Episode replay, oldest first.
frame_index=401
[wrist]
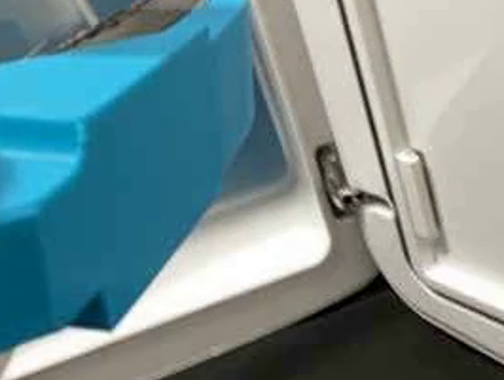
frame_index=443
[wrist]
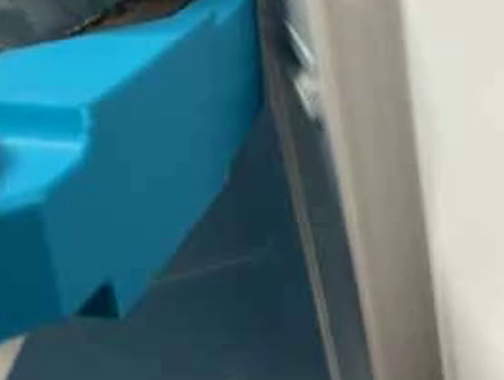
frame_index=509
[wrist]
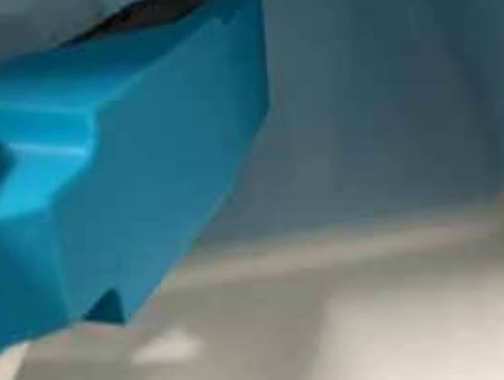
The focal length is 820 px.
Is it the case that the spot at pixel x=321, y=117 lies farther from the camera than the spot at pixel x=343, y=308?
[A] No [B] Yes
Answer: [B] Yes
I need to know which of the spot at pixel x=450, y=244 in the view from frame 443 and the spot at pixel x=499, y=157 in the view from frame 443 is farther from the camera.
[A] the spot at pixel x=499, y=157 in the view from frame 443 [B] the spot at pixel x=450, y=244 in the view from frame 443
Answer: [B] the spot at pixel x=450, y=244 in the view from frame 443
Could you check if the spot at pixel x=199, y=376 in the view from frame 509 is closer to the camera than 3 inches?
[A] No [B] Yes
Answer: [A] No
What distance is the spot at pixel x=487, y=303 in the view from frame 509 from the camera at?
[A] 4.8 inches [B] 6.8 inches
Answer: [B] 6.8 inches
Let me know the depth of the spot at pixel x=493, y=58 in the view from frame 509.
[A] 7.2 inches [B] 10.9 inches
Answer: [A] 7.2 inches
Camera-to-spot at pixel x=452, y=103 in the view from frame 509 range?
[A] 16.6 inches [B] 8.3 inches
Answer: [B] 8.3 inches
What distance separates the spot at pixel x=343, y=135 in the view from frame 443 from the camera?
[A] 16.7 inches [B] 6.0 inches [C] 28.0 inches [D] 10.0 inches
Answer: [B] 6.0 inches
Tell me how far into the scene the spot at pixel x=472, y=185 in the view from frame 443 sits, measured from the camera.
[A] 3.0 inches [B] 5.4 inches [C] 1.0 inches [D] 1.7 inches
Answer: [B] 5.4 inches
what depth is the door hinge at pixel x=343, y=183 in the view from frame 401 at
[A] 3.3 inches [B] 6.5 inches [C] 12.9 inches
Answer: [C] 12.9 inches
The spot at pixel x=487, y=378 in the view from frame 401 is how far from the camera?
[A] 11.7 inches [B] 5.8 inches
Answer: [A] 11.7 inches
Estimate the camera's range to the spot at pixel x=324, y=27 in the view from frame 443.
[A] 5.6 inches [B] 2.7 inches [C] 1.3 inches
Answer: [A] 5.6 inches
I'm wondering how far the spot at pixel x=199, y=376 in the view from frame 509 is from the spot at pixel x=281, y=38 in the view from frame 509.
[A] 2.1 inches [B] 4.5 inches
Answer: [B] 4.5 inches
